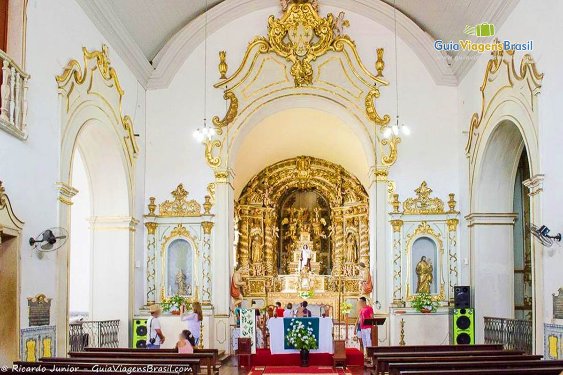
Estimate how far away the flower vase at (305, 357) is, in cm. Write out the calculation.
Edges: (304, 348), (304, 366)
Physical size ≈ 36.9 cm
Size in the image = 366 − 348 = 18 px
Focal length ≈ 770 px
Distance = focal length × physical size / size in the image = 770 × 36.9 / 18 = 1578.5 cm
